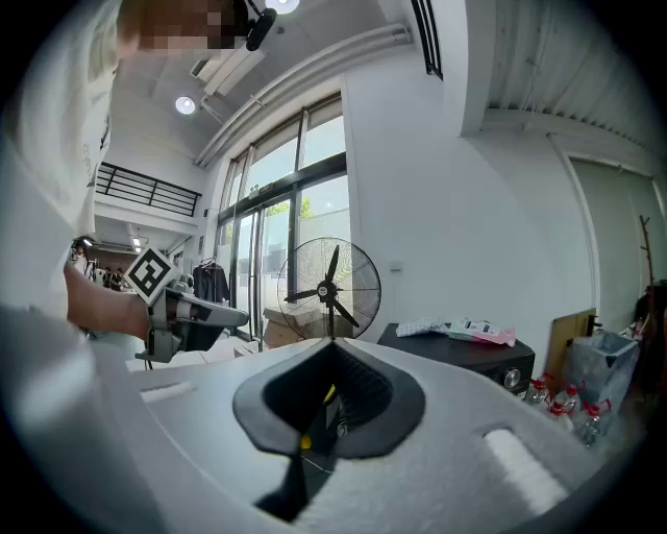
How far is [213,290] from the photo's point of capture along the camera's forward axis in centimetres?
247.2

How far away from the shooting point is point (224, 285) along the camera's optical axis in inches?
105.86

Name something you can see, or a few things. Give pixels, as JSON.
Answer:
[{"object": "washing machine", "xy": [473, 359]}]

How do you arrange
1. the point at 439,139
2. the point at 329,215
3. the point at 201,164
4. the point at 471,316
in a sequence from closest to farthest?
the point at 471,316 < the point at 439,139 < the point at 329,215 < the point at 201,164

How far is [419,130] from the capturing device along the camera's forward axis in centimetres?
113.3

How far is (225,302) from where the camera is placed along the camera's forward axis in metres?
2.682

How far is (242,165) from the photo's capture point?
10.440 ft

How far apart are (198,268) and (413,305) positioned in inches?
132.38

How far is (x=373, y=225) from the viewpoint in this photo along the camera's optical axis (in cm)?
130.0

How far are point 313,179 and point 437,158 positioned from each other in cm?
150.8

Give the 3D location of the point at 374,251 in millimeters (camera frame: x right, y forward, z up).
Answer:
(338, 1282, 91)

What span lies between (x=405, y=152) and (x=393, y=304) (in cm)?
133.7

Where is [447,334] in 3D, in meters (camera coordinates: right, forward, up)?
(0.499, 0.571, -0.313)

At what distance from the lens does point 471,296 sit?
0.904m

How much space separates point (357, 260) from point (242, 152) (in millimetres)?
4351

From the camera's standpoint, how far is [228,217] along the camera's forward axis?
2962 mm

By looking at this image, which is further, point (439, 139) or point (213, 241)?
point (213, 241)

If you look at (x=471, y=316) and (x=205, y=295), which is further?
(x=205, y=295)
